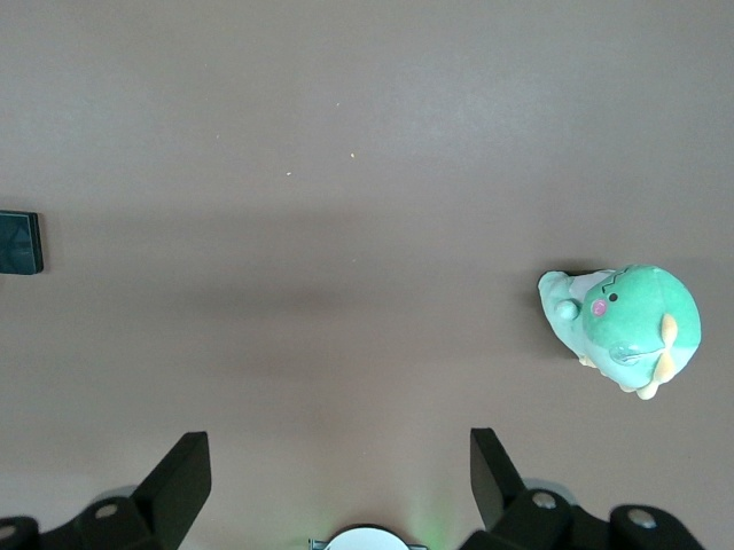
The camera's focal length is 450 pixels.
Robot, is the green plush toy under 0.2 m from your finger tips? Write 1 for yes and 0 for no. 0
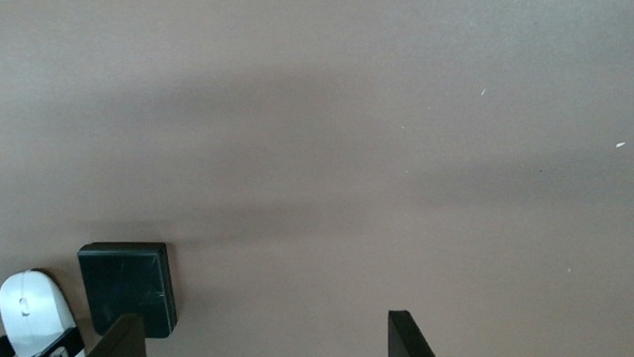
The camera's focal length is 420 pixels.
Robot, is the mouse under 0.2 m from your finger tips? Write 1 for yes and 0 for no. 0
